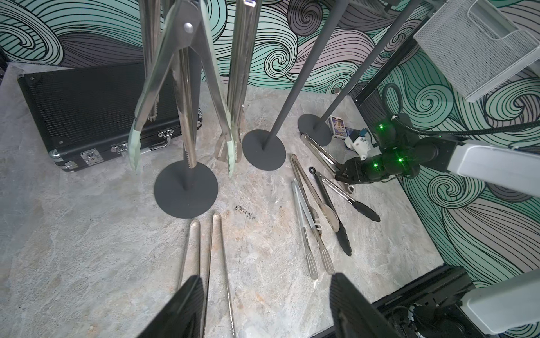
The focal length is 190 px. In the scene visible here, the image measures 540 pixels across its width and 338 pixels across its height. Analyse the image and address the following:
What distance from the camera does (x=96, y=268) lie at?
0.34 meters

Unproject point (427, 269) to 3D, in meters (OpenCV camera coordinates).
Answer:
(0.495, 0.280, 0.580)

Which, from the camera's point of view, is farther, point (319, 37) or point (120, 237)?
point (120, 237)

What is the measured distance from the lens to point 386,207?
25.12 inches

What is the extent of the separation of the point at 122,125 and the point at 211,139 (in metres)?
0.20

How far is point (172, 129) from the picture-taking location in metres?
0.46

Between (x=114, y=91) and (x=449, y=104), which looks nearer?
(x=114, y=91)

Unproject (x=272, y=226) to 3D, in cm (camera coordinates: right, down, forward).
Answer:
(1.5, 12.7, 47.7)

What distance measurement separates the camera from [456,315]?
38.9 centimetres

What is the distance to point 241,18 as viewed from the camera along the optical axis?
15.1 cm

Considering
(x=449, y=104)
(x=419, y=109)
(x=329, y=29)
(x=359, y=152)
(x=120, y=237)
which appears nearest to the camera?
(x=329, y=29)

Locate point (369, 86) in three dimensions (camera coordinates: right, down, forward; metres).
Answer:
(0.478, -0.370, 0.875)

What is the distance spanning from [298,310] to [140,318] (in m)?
0.30

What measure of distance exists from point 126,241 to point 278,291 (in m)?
0.33

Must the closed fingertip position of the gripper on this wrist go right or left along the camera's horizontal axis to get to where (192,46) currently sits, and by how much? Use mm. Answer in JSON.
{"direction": "left", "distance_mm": 56}

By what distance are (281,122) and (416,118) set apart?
600 mm

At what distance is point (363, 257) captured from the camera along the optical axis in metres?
0.52

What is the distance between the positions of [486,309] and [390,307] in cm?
17.9

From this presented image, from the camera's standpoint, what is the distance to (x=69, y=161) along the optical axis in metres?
0.36

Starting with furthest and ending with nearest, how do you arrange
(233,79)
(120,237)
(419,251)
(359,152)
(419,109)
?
1. (419,109)
2. (419,251)
3. (359,152)
4. (120,237)
5. (233,79)

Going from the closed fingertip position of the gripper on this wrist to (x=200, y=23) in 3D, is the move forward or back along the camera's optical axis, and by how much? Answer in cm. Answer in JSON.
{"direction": "forward", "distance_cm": 3.7}

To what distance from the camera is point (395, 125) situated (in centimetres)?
43.3

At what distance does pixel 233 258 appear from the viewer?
1.361 feet

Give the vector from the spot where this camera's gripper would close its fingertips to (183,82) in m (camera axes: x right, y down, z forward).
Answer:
(-0.085, -0.137, 0.099)

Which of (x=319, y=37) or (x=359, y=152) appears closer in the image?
(x=319, y=37)

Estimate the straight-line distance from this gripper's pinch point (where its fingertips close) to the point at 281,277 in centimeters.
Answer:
37.9

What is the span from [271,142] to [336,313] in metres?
0.53
